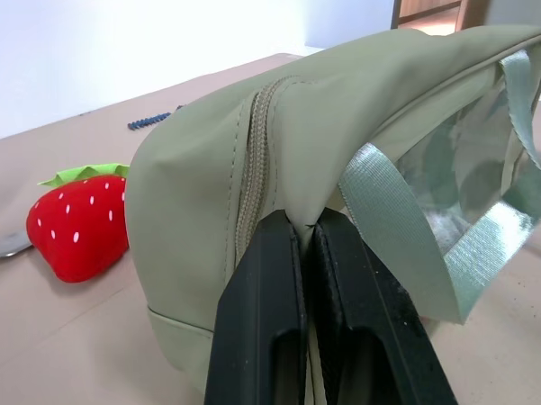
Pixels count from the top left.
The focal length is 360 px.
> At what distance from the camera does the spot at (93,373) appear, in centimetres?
It's about 19.9 centimetres away.
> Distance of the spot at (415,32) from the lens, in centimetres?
I'd say 14.5 centimetres.
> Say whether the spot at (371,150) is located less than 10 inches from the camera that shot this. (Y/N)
Y.
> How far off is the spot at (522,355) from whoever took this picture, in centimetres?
Close to 19.4 centimetres.
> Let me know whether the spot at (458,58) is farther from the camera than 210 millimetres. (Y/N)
N.
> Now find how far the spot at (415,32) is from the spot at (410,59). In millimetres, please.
Approximately 41 millimetres.
